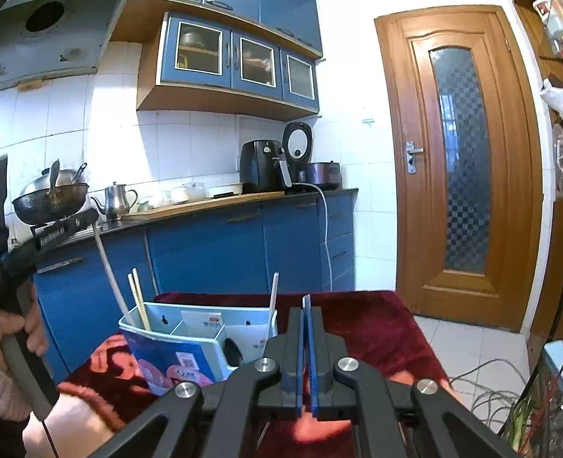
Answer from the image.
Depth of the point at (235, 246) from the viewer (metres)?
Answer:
The estimated depth of the point at (235, 246) from the camera is 0.930 m.
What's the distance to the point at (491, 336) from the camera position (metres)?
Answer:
The picture puts the point at (491, 336) at a depth of 0.972 m.
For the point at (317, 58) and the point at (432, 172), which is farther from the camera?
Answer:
Between the point at (317, 58) and the point at (432, 172), the more distant from the lens is the point at (317, 58).
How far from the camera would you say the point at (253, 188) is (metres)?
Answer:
The point at (253, 188) lies at roughly 1.300 m from the camera.
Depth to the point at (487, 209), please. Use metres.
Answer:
The distance between the lens and the point at (487, 209) is 1.023 m.
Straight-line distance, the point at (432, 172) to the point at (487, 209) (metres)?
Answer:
From the point at (432, 172) to the point at (487, 209) it is 0.367 m.
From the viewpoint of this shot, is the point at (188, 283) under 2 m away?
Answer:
yes
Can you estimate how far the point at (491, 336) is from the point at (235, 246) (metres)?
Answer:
A string stretched from the point at (235, 246) to the point at (491, 336) would measure 1.427 m.
